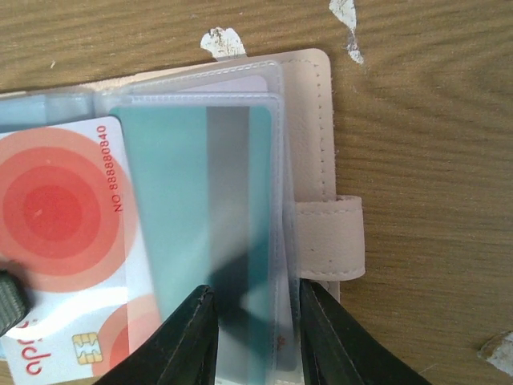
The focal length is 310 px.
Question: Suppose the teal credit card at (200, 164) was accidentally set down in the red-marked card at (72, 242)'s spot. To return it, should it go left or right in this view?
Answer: Right.

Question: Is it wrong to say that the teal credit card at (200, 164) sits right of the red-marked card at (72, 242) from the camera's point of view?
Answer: No.

